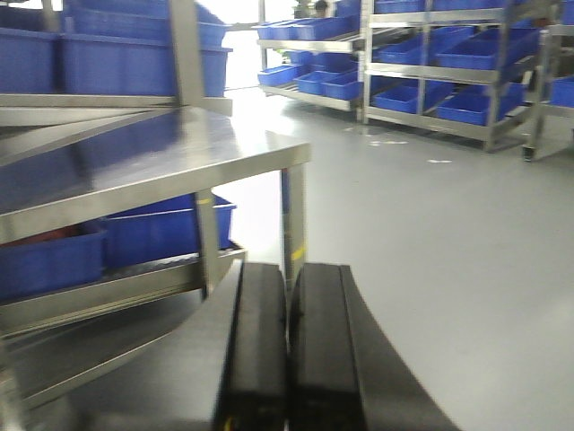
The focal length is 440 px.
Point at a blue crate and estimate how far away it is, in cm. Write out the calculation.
Pixel: (27, 51)
Edges: (28, 30), (28, 92)
Apparent span = 92 - 30 = 62 px
True span ~ 14.2 cm
Distance = focal length * true span / apparent span = 440 * 14.2 / 62 = 100.8 cm
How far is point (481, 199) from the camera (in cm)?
239.6
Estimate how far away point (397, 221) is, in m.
2.197
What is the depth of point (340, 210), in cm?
236.4
